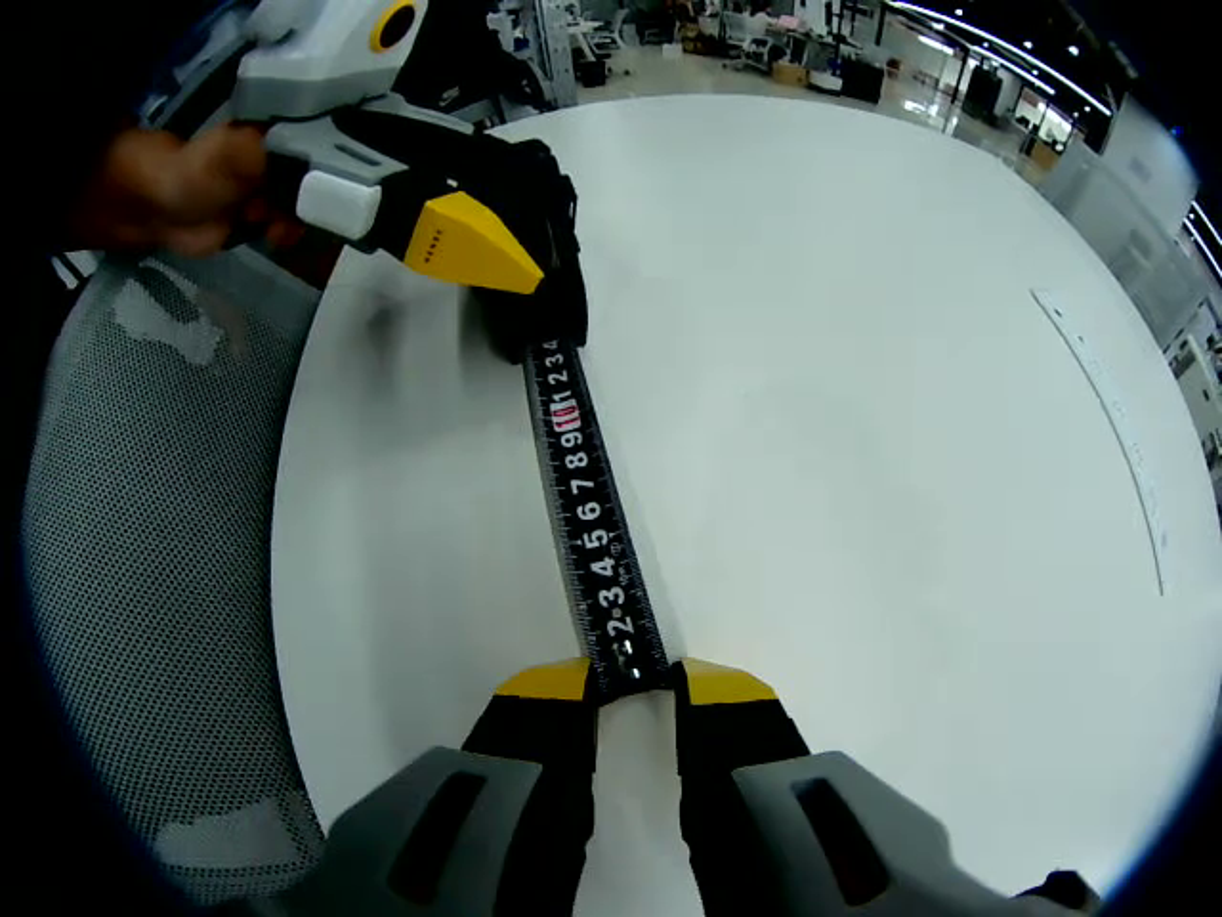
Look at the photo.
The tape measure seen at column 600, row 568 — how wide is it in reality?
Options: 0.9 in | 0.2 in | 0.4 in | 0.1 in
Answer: 0.9 in
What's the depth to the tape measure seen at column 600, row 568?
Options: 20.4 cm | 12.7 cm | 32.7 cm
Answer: 12.7 cm
